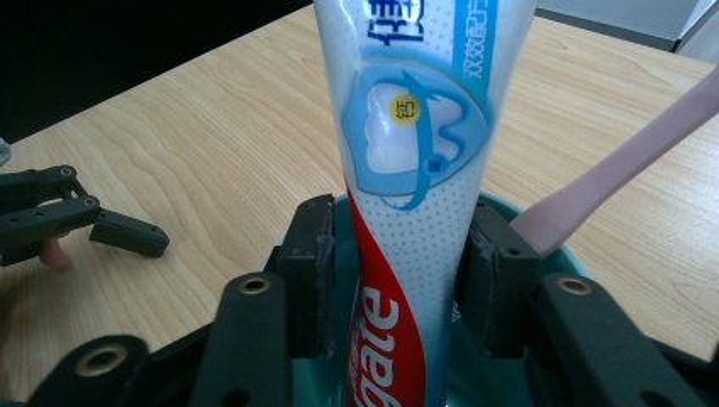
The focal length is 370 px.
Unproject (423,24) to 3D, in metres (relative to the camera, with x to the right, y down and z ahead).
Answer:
(0.010, -0.028, 0.057)

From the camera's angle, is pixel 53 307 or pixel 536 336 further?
pixel 53 307

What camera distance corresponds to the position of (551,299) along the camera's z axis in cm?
6.3

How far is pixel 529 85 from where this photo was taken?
0.301m

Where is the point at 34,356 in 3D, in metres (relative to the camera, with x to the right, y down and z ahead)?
(-0.178, 0.085, 0.201)

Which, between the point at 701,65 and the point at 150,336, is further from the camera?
the point at 701,65

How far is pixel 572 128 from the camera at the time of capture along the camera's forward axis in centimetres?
26.5

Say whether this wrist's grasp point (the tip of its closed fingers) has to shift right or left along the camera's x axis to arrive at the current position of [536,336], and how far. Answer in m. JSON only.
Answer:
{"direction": "right", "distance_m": 0.023}

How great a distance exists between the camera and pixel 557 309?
60 millimetres

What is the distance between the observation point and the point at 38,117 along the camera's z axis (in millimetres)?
465

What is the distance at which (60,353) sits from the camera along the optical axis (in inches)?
7.91

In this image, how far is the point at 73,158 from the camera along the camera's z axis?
1.031 feet

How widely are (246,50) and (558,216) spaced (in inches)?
15.74

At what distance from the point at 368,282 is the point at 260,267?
0.521 ft

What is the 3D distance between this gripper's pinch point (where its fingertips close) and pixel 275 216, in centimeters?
14.7

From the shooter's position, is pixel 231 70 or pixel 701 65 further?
pixel 231 70

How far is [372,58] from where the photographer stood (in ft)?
0.196

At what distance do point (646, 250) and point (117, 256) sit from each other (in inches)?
12.47

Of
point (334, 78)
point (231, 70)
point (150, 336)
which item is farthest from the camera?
point (231, 70)

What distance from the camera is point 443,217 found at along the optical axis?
6.9 cm

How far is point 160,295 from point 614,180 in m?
0.230

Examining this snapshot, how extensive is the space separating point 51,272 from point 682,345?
35.5 centimetres

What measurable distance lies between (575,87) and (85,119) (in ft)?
1.449

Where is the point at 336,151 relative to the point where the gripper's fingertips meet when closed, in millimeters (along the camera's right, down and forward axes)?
(-26, -45, 165)

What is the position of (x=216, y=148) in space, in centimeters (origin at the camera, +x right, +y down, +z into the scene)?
(-11.5, -4.4, 29.8)

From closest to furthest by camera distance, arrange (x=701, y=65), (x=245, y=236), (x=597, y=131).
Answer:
1. (x=245, y=236)
2. (x=597, y=131)
3. (x=701, y=65)

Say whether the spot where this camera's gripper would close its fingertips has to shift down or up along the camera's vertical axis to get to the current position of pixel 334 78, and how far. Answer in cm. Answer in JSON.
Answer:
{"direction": "up", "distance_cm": 2.8}
